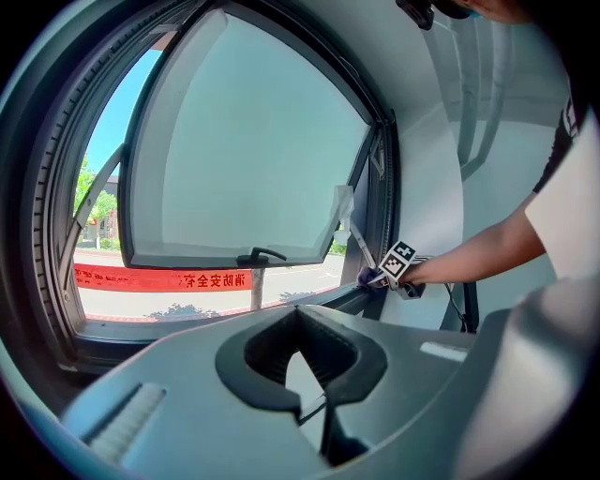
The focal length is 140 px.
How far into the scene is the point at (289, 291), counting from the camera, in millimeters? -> 4279 mm
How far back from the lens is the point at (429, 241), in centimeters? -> 42.2 cm
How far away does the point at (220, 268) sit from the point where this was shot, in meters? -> 0.426 m
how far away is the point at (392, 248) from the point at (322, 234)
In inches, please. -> 15.1 in
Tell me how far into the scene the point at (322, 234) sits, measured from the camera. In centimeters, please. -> 69.3 cm
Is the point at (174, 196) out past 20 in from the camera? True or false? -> false
